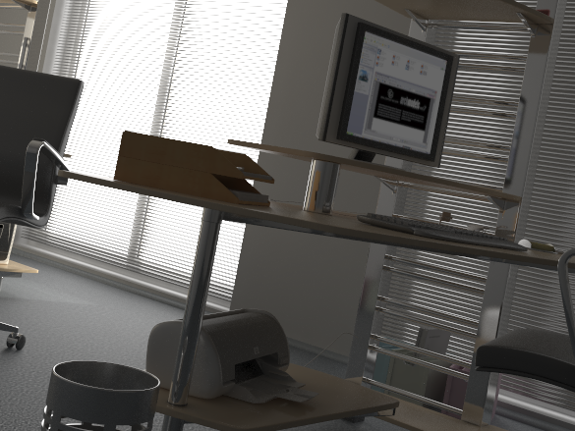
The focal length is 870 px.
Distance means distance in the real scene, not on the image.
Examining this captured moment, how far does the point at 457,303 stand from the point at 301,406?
6.46 ft

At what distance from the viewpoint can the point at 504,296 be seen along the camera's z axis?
2.81 metres

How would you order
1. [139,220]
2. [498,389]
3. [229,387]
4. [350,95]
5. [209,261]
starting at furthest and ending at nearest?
[139,220] > [498,389] > [350,95] > [229,387] > [209,261]

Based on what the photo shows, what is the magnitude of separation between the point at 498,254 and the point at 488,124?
2.02 meters

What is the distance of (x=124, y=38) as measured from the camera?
5.64m

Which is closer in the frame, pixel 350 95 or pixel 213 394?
pixel 213 394

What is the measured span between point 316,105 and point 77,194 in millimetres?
1947

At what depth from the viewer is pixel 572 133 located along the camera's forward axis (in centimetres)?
365

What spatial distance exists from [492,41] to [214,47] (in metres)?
1.85

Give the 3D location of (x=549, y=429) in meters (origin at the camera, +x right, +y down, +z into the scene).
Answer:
(1.06, 0.86, 3.52)

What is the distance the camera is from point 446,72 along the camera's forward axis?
275 centimetres

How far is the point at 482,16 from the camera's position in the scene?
2843mm

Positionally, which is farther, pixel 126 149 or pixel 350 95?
pixel 350 95

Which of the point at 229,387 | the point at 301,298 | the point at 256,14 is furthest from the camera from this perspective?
the point at 256,14

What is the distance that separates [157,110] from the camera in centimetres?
536

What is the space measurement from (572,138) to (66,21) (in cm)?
364

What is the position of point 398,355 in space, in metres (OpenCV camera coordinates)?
(0.39, 0.49, 3.06)

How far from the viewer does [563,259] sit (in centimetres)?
173

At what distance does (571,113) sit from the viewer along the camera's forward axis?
12.0ft

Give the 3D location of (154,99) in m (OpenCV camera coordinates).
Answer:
(-0.82, -0.72, 5.42)

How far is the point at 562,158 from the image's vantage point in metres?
3.68

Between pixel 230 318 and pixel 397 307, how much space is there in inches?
79.4
